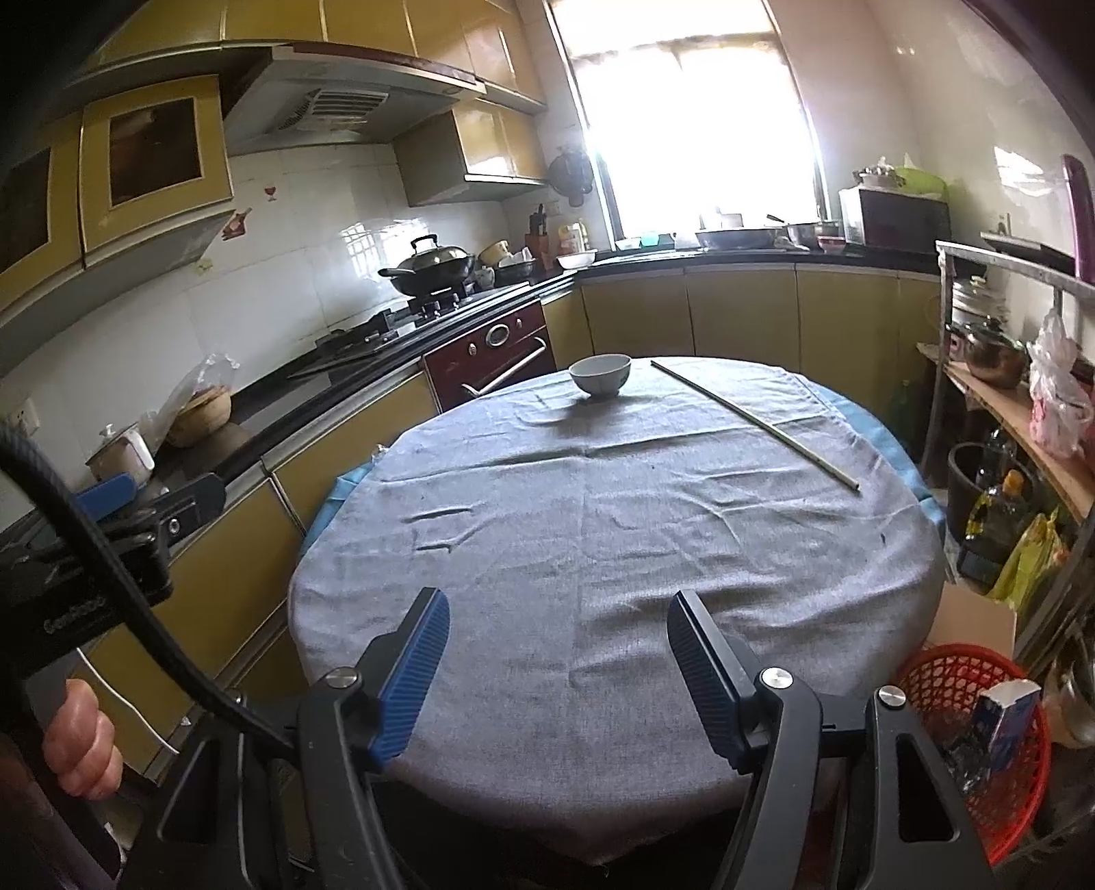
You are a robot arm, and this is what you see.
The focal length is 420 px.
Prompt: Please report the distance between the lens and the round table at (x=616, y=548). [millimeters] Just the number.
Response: 410

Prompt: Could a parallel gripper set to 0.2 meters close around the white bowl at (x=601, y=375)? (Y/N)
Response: Y

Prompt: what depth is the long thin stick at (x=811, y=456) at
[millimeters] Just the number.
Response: 452

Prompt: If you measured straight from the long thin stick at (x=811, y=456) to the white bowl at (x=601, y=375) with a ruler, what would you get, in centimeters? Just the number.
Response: 37.8

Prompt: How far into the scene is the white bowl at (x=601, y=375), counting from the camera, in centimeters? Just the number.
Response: 70.4

